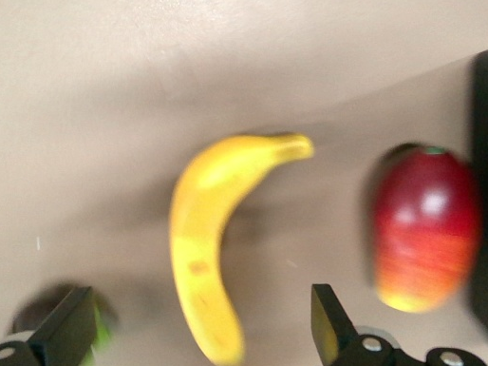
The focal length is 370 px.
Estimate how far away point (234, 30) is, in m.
0.23
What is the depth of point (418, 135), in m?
0.26
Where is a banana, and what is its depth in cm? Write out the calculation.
Pixel: (207, 246)
Edges: (190, 329), (256, 135)
Apparent size = √((256 − 190)² + (329 − 135)²) = 205 px
Physical size ≈ 14.7 cm
Depth = focal length × physical size / apparent size = 370 × 14.7 / 205 = 26.5 cm
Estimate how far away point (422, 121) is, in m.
0.26
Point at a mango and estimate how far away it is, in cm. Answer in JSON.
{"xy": [424, 228], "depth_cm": 22.4}
